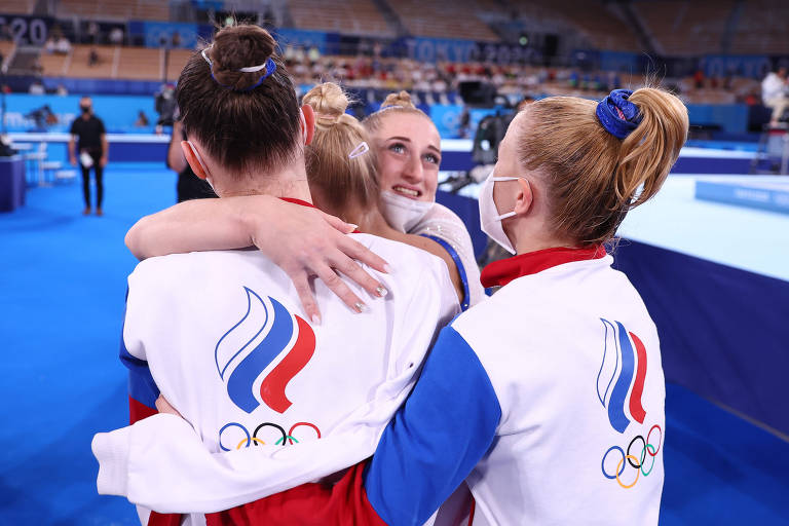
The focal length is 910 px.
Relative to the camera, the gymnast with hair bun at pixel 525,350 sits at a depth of 111.0 centimetres.
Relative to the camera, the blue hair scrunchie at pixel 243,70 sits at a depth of 114.8 centimetres.
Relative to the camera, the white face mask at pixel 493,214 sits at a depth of 136.4 centimetres.
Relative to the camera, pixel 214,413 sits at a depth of 117.0 centimetres.
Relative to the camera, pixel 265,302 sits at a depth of 115.8 centimetres.
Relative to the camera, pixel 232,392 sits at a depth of 116.0 centimetres.
